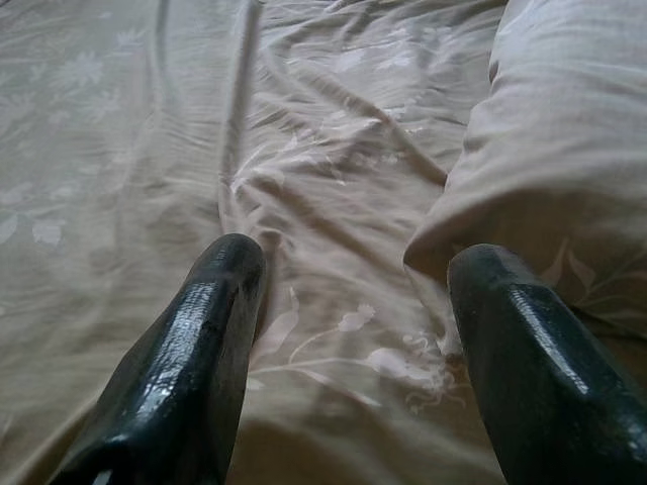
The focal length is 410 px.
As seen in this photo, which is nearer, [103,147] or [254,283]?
[254,283]

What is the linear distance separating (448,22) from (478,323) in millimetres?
540

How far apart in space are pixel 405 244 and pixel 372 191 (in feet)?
0.204

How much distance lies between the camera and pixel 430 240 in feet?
0.882

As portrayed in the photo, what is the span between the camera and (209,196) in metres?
0.365

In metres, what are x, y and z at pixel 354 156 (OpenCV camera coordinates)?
(0.026, -0.077, 0.374)

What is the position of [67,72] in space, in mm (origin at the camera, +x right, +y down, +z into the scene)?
(-351, -227, 545)

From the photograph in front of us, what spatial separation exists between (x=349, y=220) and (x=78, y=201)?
0.864ft

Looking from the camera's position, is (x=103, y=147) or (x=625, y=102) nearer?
(x=625, y=102)

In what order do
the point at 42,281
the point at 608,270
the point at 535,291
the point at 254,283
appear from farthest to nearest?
the point at 42,281 > the point at 608,270 > the point at 254,283 > the point at 535,291

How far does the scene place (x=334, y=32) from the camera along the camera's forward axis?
0.534 m

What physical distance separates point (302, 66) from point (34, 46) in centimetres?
42.1

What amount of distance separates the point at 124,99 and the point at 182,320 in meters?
0.513

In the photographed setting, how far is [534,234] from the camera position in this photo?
0.234 m

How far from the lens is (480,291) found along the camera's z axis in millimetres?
84

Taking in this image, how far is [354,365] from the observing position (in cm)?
25.8

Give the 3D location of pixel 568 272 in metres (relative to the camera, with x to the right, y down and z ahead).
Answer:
(0.142, 0.019, 0.235)

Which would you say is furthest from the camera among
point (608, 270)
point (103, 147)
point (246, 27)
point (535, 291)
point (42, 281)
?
point (246, 27)

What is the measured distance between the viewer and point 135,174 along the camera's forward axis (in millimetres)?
400

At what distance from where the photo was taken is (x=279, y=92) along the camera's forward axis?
46.1 cm

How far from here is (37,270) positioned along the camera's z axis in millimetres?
339

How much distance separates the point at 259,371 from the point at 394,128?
0.254m

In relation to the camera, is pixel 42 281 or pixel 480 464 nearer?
pixel 480 464
